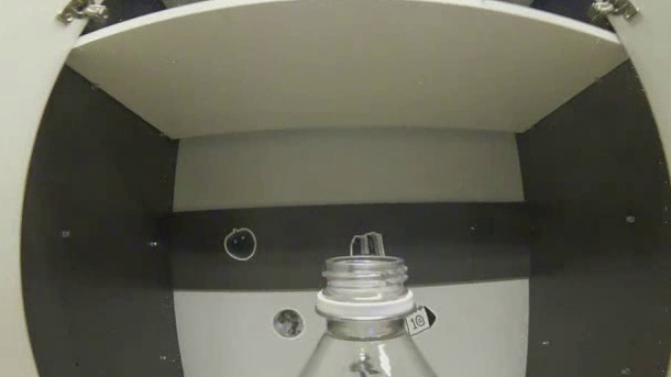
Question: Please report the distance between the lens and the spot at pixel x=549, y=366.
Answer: 33.5 centimetres

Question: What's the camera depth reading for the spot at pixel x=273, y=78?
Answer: 33.6 centimetres

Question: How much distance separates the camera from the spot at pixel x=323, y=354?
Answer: 10.8 centimetres

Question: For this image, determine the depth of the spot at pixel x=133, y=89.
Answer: 31.4 centimetres

